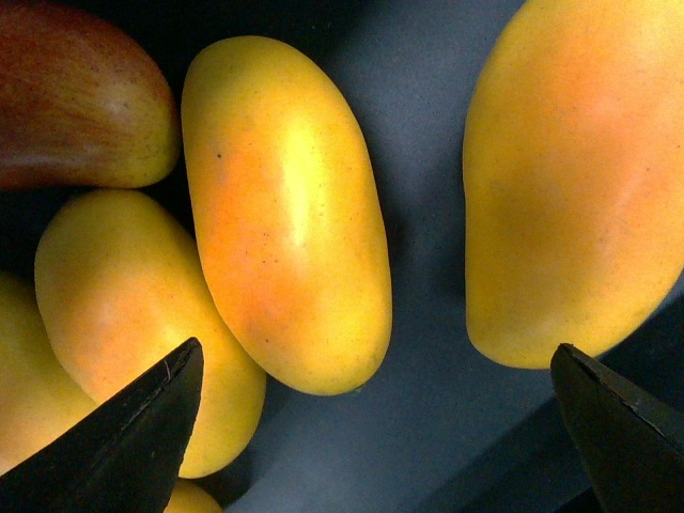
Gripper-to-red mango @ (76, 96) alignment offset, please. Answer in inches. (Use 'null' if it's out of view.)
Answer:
Left by 4 inches, up by 2 inches.
